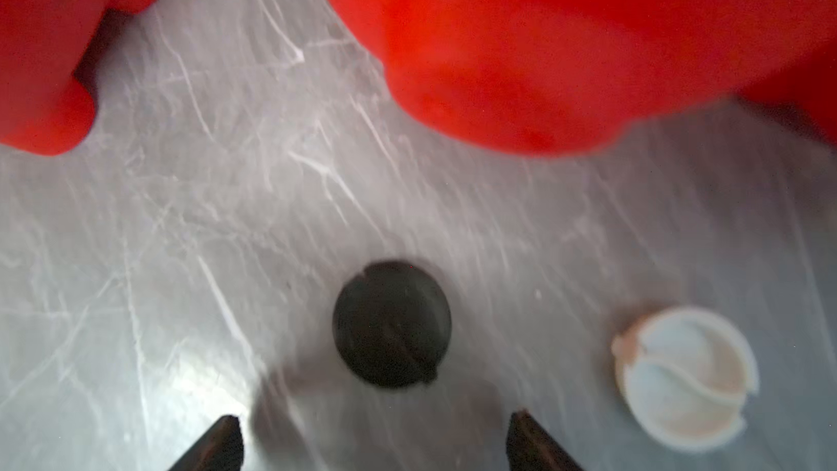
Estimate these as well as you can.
* **width (the white plug at (686, 379)):** 36 mm.
* **the black plug at (391, 324) real width:** 34 mm.
